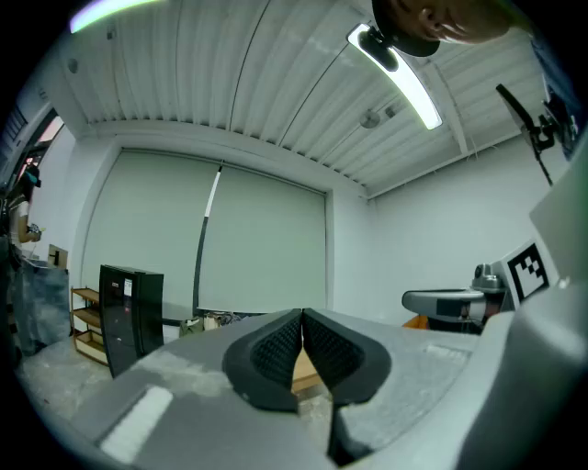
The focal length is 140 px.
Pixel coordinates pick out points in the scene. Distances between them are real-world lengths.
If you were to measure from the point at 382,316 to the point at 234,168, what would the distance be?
3.241 m

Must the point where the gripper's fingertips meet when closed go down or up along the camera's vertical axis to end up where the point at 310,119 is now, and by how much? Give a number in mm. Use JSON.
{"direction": "up", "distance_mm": 1414}

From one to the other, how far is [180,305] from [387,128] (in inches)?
123.97

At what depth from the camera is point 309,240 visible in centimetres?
197.1

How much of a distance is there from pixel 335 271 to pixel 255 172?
1783 mm

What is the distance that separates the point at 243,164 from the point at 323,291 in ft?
6.955

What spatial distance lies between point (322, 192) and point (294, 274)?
1.405 metres

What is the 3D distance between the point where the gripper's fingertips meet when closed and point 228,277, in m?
1.637

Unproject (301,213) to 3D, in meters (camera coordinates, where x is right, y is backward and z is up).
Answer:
(0.083, -2.003, 0.342)

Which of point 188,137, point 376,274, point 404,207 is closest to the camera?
point 188,137

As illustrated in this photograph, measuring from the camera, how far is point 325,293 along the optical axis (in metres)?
1.920

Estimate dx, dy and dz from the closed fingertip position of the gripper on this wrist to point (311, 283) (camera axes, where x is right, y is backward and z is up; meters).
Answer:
(0.212, -1.753, -0.599)

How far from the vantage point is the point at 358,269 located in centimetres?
206.0

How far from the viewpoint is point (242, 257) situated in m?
1.572

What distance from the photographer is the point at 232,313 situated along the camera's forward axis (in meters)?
1.410

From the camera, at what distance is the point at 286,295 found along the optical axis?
1698 mm

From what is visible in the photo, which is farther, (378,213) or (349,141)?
(378,213)

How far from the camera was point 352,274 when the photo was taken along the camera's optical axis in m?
1.978

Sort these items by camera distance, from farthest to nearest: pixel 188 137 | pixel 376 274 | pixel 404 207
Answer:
pixel 376 274, pixel 404 207, pixel 188 137

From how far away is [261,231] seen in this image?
1713 millimetres

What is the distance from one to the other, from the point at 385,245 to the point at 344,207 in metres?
0.999

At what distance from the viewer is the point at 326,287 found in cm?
191.8

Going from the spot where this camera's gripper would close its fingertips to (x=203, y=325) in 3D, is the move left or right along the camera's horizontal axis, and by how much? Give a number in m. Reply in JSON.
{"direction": "left", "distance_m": 0.980}

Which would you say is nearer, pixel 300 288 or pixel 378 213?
pixel 300 288

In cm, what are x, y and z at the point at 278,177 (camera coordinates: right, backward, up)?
(-25.4, -192.0, 86.8)

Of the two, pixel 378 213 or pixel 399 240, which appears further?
pixel 378 213

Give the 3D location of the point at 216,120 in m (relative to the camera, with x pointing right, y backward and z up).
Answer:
(-0.987, -1.263, 1.440)
